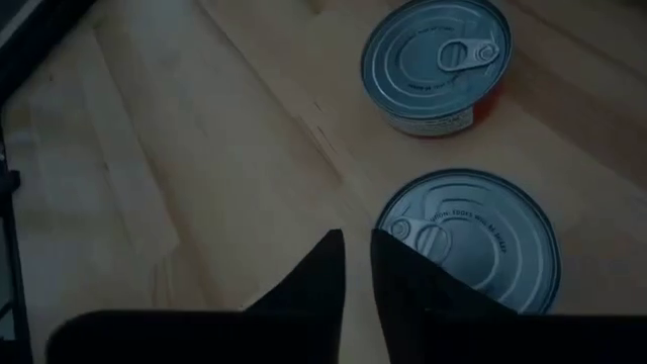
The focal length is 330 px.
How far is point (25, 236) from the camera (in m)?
0.365
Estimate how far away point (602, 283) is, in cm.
15.7
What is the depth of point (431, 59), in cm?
19.6
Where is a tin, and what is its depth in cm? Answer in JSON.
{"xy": [437, 55], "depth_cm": 19.5}
